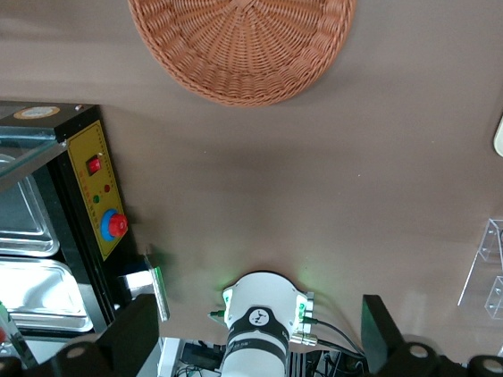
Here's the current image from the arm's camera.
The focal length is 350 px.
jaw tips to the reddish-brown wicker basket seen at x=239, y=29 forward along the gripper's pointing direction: 37.4 centimeters.
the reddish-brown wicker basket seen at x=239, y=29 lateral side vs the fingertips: Left.
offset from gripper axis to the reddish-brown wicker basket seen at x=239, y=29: Left by 5.5 centimeters, then up by 22.3 centimeters.
